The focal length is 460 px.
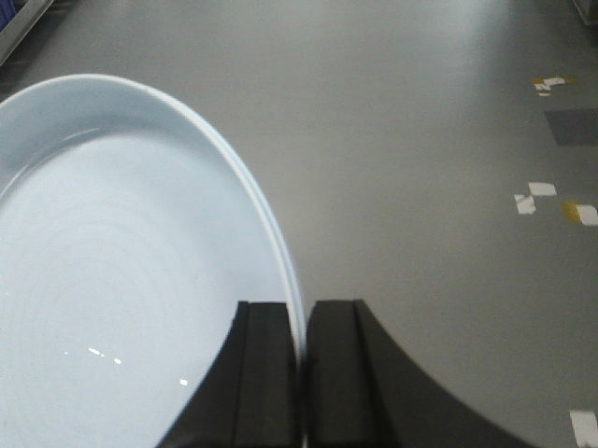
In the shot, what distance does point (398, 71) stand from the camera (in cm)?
181.9

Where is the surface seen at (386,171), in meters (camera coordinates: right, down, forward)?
(0.288, -0.121, 1.511)

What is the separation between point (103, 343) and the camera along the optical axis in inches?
6.38

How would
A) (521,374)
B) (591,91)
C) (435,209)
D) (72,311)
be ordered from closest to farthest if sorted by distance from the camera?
(72,311), (521,374), (435,209), (591,91)

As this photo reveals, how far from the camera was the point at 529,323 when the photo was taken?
3.755ft

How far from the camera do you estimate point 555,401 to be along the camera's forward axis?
102.6 cm

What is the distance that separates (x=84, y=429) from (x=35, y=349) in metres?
0.034

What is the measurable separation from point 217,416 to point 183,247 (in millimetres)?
85

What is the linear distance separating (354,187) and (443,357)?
0.587 meters

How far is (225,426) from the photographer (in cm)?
7.5

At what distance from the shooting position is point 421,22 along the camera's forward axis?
6.564ft

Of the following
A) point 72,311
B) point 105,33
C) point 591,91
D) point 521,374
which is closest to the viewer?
point 72,311

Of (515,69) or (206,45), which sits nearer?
(515,69)

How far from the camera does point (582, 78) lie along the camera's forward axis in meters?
1.662

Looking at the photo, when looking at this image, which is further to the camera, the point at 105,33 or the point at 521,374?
the point at 105,33

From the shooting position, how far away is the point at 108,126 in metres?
0.162

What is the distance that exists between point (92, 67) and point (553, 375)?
81.29 inches

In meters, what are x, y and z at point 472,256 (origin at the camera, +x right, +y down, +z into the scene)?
(0.479, 0.132, 1.280)

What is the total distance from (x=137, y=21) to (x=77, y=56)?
1.150 feet

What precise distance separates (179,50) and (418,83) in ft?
3.508

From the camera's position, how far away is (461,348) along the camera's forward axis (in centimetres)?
112.9

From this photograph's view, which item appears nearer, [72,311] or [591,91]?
[72,311]

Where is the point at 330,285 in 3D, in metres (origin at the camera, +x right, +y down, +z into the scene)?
(0.089, 0.214, 1.285)
